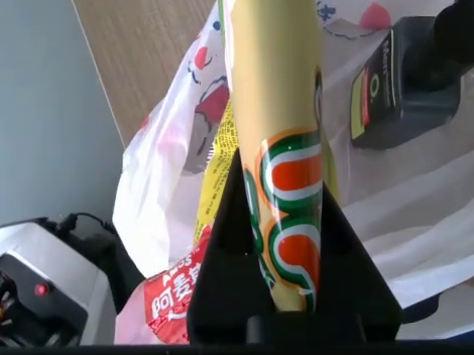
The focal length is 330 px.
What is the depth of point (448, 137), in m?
0.282
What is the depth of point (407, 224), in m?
0.278
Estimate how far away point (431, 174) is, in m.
0.282
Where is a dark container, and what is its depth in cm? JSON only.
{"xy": [402, 88], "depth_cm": 19.2}
